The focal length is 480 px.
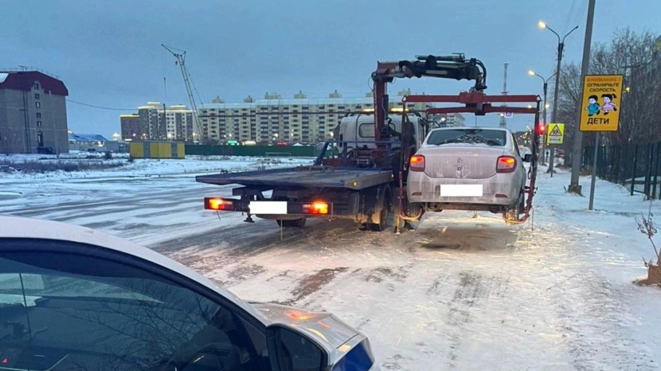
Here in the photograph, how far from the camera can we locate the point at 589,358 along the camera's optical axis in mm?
3791

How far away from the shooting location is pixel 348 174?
7968 millimetres

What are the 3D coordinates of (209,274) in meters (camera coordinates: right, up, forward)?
(-1.52, -1.12, 6.06)

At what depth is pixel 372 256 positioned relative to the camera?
7.12m

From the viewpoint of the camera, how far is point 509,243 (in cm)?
822

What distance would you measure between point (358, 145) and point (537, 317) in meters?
6.85

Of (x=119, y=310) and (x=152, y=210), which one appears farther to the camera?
(x=152, y=210)

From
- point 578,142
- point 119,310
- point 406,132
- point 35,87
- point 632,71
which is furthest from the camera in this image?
point 35,87

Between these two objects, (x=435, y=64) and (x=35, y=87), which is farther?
(x=35, y=87)

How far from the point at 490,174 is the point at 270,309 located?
18.0 feet

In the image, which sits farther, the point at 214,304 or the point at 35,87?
the point at 35,87

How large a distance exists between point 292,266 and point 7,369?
5.33 meters

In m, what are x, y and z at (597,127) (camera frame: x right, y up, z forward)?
(6.17, 1.33, 11.26)

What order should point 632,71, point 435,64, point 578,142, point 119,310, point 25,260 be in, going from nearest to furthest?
1. point 25,260
2. point 119,310
3. point 435,64
4. point 578,142
5. point 632,71

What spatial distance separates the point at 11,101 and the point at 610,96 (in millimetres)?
82021

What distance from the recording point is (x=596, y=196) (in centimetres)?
1641

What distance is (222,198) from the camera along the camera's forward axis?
755 centimetres

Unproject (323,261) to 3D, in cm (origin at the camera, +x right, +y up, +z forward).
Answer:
(-10, -107, 680)

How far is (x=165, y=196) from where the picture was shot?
16123mm

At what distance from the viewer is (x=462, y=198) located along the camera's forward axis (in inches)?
284

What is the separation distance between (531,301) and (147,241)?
19.1 ft

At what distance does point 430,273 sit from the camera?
6.23 m

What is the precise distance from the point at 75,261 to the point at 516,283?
544 centimetres
